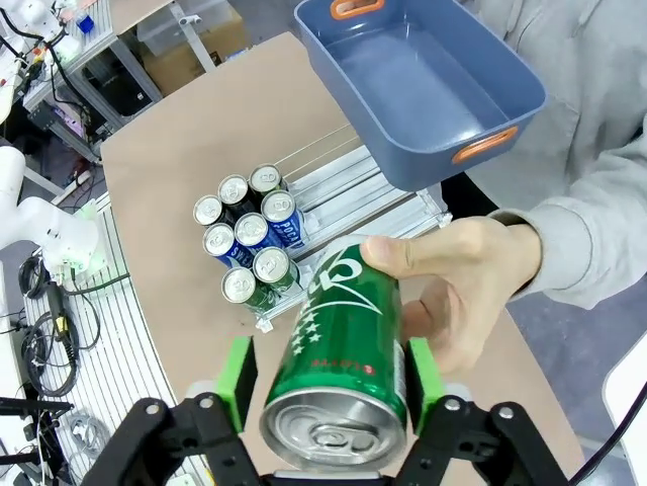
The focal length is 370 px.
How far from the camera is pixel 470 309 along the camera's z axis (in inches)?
7.98

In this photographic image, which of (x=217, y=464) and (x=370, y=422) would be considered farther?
(x=370, y=422)

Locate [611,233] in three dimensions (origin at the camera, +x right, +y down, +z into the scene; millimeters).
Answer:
(257, -17, 250)

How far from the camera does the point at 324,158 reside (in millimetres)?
701

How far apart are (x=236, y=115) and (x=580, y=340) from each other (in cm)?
162.6

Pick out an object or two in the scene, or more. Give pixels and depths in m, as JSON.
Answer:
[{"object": "green can", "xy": [345, 350], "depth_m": 0.110}]

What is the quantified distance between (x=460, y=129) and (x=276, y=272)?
1.010ft

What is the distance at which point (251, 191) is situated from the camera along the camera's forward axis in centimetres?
57.8

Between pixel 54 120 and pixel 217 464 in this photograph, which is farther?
pixel 54 120

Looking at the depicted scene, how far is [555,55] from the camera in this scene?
0.349 metres

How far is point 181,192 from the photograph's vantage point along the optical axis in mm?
733

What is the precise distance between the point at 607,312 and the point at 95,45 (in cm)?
267.1

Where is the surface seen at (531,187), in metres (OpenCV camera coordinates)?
(0.350, -0.107, 0.534)

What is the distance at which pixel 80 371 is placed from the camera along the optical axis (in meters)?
0.794

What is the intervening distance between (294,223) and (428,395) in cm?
45.9

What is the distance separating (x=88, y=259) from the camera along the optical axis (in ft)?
2.788

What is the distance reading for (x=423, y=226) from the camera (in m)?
0.626
